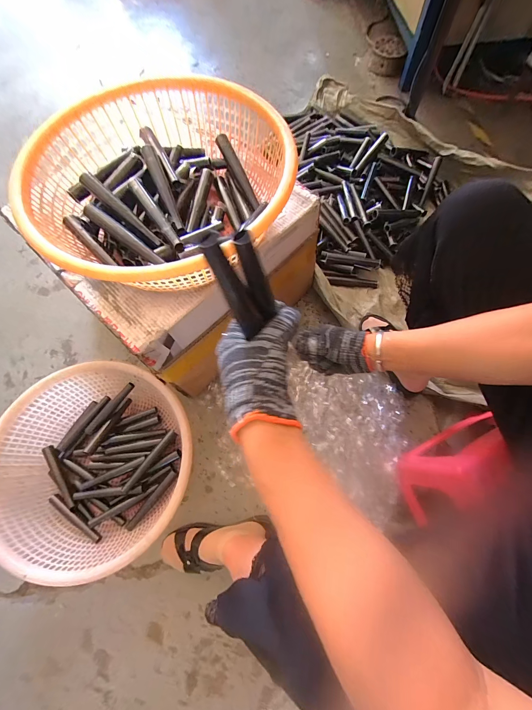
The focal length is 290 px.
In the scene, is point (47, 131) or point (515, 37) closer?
point (47, 131)

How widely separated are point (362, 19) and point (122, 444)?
185.2 cm

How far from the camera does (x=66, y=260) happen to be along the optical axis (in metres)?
0.381

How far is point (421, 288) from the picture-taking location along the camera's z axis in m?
0.445

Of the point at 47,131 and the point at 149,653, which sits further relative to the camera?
the point at 149,653

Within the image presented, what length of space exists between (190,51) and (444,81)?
1.045m

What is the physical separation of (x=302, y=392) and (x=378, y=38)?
1.457 metres

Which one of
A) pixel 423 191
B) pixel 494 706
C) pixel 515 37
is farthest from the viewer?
pixel 515 37

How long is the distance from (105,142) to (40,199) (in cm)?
17.3

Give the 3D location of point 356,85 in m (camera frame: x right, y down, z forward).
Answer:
(0.348, -1.004, 1.113)

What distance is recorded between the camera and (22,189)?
0.439m

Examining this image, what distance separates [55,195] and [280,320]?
0.476 metres

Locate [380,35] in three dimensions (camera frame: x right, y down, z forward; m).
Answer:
(0.458, -1.245, 1.164)

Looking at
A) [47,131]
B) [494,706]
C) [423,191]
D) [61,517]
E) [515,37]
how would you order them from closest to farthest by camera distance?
[494,706] → [47,131] → [61,517] → [423,191] → [515,37]

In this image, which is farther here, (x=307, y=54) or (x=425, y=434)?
(x=307, y=54)

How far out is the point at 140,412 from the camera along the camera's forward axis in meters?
0.717

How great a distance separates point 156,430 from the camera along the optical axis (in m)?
0.699

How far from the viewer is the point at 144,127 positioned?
1.805 feet

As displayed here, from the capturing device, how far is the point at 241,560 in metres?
0.429

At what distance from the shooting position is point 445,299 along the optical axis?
1.441 feet

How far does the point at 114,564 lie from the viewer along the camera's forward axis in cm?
50.7

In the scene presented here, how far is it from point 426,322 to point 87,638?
2.868ft

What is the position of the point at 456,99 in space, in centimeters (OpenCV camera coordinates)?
(70.5, -93.3, 106.6)
